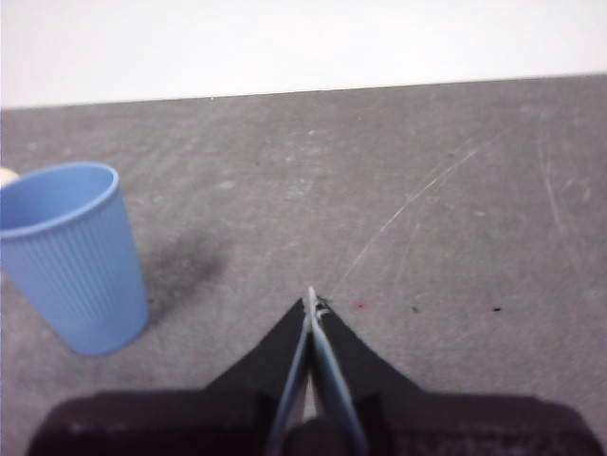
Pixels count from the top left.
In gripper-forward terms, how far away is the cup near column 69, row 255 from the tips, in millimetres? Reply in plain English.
Depth-wise, along the approach, the cup near column 69, row 255 lies in front of the fingers by 97 mm.
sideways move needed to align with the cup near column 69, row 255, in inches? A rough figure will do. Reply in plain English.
To line the gripper up with the cup near column 69, row 255, it needs to move 5 in to the left.
